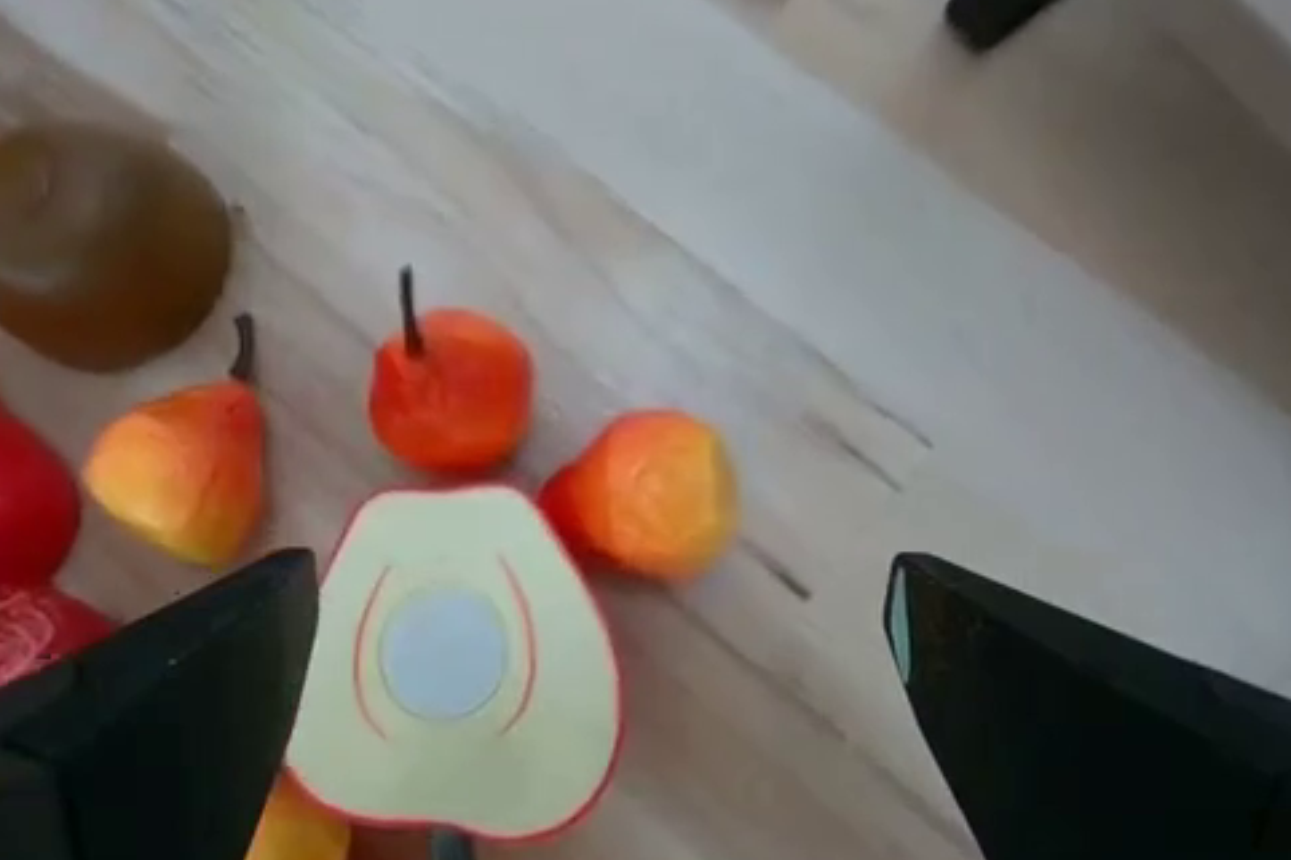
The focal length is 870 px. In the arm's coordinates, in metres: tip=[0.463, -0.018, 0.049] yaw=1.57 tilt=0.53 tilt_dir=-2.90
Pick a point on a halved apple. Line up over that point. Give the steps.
Halved apple: at (448, 660)
Spot straight below the gripper: (619, 582)
Error right in the picture ≈ -0.027 m
Error up in the picture ≈ -0.012 m
Picture right, in the arm's axes = (cos(yaw), sin(yaw)) = (cos(1.57), sin(1.57)) = (0.001, 1.000)
Picture up, in the arm's axes = (-sin(yaw), cos(yaw)) = (-1.000, 0.001)
Move = error right · picture right + error up · picture up = -0.027 · (0.001, 1.000) + (-0.012) · (-1.000, 0.001) = (0.012, -0.027) m
Target = tip + move = (0.463, -0.018) + (0.012, -0.027) = (0.475, -0.045) m
Length of the move = √(0.012² + (-0.027)²) = 0.030 m
Lined up before the move (within 0.02 m)? 0.030 ≥ 0.02, so no
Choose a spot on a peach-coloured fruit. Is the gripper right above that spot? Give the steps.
Peach-coloured fruit: at (649, 491)
Spot straight below the gripper: (619, 582)
Error right in the picture ≈ 0.006 m
Error up in the picture ≈ 0.014 m
Picture right, in the arm's axes = (cos(yaw), sin(yaw)) = (cos(1.57), sin(1.57)) = (0.001, 1.000)
Picture up, in the arm's axes = (-sin(yaw), cos(yaw)) = (-1.000, 0.001)
Move = error right · picture right + error up · picture up = 0.006 · (0.001, 1.000) + 0.014 · (-1.000, 0.001) = (-0.014, 0.006) m
Target = tip + move = (0.463, -0.018) + (-0.014, 0.006) = (0.449, -0.012) m
Length of the move = √((-0.014)² + 0.006²) = 0.015 m
Lined up (within 0.02 m)? 0.015 < 0.02, so yes
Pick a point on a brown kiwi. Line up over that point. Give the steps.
Brown kiwi: at (89, 242)
Spot straight below the gripper: (619, 582)
Error right in the picture ≈ -0.094 m
Error up in the picture ≈ 0.061 m
Picture right, in the arm's axes = (cos(yaw), sin(yaw)) = (cos(1.57), sin(1.57)) = (0.001, 1.000)
Picture up, in the arm's axes = (-sin(yaw), cos(yaw)) = (-1.000, 0.001)
Move = error right · picture right + error up · picture up = -0.094 · (0.001, 1.000) + 0.061 · (-1.000, 0.001) = (-0.061, -0.094) m
Target = tip + move = (0.463, -0.018) + (-0.061, -0.094) = (0.402, -0.112) m
Length of the move = √((-0.061)² + (-0.094)²) = 0.112 m
Lined up before the move (within 0.02 m)? 0.112 ≥ 0.02, so no
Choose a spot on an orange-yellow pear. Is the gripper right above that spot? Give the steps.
Orange-yellow pear: at (180, 475)
Spot straight below the gripper: (619, 582)
Error right in the picture ≈ -0.075 m
Error up in the picture ≈ 0.018 m
Picture right, in the arm's axes = (cos(yaw), sin(yaw)) = (cos(1.57), sin(1.57)) = (0.001, 1.000)
Picture up, in the arm's axes = (-sin(yaw), cos(yaw)) = (-1.000, 0.001)
Move = error right · picture right + error up · picture up = -0.075 · (0.001, 1.000) + 0.018 · (-1.000, 0.001) = (-0.018, -0.075) m
Target = tip + move = (0.463, -0.018) + (-0.018, -0.075) = (0.445, -0.093) m
Length of the move = √((-0.018)² + (-0.075)²) = 0.077 m
Lined up (within 0.02 m)? 0.077 ≥ 0.02, so no
